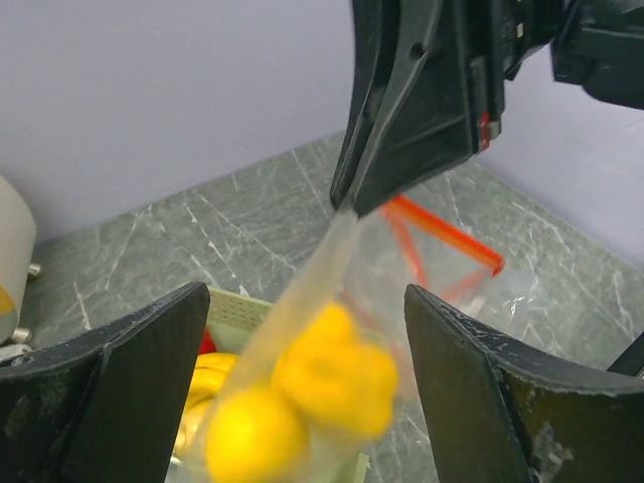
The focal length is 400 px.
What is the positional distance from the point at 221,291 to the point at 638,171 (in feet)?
2.376

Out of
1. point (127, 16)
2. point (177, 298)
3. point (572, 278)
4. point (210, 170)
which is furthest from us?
point (210, 170)

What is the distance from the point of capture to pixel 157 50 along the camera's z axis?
59.6cm

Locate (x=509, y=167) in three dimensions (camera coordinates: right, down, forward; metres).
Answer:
(0.424, -0.172, 0.879)

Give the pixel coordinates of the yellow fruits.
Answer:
(337, 373)

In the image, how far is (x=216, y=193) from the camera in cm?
79.1

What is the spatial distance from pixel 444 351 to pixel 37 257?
2.520 feet

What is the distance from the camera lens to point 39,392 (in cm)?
6.1

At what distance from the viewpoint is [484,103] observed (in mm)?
209

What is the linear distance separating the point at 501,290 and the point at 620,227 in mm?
297

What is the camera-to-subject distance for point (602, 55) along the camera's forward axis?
224mm

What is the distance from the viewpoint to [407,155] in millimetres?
202

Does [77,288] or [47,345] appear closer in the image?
[47,345]

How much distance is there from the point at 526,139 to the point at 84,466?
36.29 inches

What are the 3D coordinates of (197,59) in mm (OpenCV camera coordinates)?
(-202, -302, 641)

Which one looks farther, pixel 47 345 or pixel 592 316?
pixel 592 316

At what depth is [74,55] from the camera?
538 millimetres

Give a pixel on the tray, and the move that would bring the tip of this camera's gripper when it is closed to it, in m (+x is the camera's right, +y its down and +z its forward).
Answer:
(239, 307), offset (-0.113, 0.068, 0.395)

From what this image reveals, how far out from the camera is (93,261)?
0.666m
